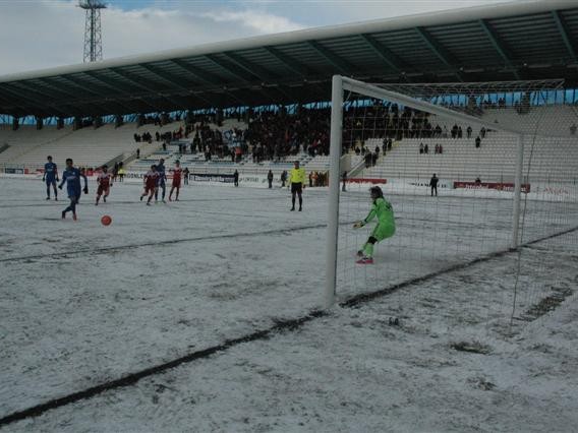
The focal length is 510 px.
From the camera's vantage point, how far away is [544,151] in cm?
2320

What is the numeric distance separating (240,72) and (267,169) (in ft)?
32.1

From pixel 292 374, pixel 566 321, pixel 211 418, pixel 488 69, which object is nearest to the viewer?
pixel 211 418

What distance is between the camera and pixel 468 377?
3161 mm

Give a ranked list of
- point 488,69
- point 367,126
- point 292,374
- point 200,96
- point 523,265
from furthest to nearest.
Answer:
point 200,96 → point 488,69 → point 367,126 → point 523,265 → point 292,374

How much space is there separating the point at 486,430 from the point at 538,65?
3451cm

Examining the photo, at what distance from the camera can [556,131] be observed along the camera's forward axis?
13723mm

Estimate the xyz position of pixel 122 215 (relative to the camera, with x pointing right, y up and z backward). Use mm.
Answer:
(-4141, 13, -12691)

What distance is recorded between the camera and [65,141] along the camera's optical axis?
60317 millimetres

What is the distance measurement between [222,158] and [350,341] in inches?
1630

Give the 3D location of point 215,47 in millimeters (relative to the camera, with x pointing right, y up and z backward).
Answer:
(-5563, 12798, -38303)

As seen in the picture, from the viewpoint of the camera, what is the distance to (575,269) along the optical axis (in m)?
6.98

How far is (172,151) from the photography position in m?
48.9

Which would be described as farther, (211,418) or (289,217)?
(289,217)

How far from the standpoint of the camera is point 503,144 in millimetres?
20263

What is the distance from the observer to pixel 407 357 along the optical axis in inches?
136

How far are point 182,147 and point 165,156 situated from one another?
1.81 metres

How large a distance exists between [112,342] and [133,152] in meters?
50.4

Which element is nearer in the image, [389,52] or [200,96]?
[389,52]

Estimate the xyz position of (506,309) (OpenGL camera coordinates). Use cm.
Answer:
(207, -89, -477)

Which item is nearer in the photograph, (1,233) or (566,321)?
(566,321)

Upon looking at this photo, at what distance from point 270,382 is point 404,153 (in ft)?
62.3

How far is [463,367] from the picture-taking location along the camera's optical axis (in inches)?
131
